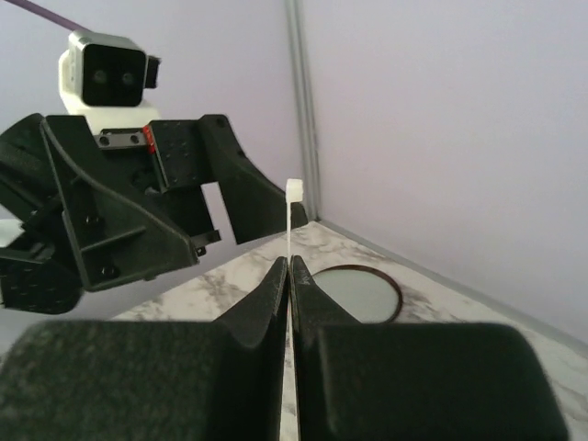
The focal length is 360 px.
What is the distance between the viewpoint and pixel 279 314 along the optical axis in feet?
0.293

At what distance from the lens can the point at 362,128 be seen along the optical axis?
824mm

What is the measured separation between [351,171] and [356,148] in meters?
0.067

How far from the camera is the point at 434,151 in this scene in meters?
0.697

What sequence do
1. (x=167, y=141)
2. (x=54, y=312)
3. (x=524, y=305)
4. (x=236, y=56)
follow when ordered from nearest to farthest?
1. (x=167, y=141)
2. (x=54, y=312)
3. (x=524, y=305)
4. (x=236, y=56)

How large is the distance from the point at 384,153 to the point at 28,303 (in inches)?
27.23

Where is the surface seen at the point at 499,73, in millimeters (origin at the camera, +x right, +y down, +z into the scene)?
(315, -231, 553)

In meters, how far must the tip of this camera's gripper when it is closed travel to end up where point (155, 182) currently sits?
0.147

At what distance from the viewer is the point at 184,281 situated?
0.883m

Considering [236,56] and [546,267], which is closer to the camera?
[546,267]

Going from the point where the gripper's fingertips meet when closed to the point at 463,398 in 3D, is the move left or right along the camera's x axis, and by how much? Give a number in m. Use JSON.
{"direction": "right", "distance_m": 0.020}

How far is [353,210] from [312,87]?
1.088 feet

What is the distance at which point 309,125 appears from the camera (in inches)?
37.46

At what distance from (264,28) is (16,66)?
1.583 feet

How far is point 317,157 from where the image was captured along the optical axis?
996 millimetres

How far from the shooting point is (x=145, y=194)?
24.6cm

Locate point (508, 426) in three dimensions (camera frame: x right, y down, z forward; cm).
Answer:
(1.7, 1.6, 2.8)

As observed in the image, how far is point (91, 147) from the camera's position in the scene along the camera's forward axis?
7.83 inches

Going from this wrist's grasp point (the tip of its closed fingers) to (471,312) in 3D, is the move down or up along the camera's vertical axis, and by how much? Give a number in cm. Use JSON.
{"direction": "down", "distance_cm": 15.0}

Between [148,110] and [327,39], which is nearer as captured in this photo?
[148,110]

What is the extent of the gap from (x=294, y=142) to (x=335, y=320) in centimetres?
91.2

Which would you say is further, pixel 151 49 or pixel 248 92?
pixel 248 92

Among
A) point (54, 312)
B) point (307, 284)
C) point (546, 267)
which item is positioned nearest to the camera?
point (307, 284)

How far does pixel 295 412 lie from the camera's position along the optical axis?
6.4 cm

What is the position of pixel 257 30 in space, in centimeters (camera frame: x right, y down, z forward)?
(-8.5, -42.9, 80.2)

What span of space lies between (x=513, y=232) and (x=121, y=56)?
2.117 feet

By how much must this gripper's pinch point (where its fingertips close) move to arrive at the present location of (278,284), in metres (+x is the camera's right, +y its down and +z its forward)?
(0.000, 0.001, -0.038)
